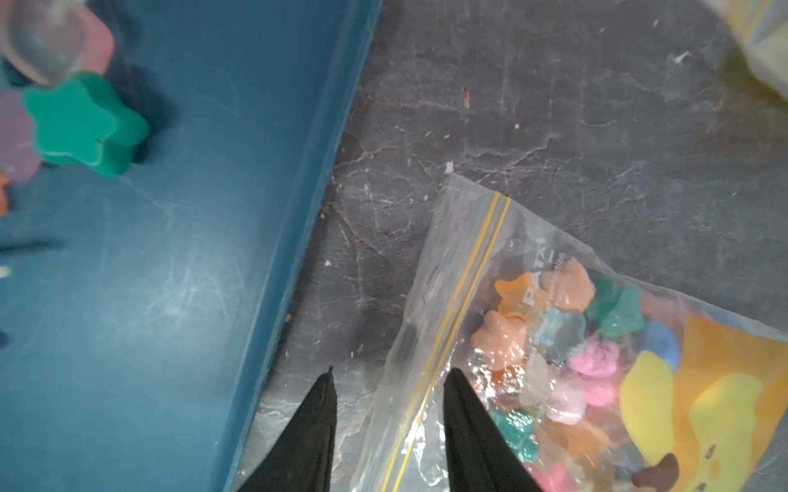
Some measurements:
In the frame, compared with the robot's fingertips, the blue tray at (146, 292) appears higher.
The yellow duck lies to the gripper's right.
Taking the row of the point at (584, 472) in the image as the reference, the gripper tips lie above it.
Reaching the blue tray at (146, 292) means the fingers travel 8.3 centimeters left, 3.0 centimeters up and 1.3 centimeters forward.
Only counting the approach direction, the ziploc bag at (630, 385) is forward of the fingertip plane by 1.7 centimeters.
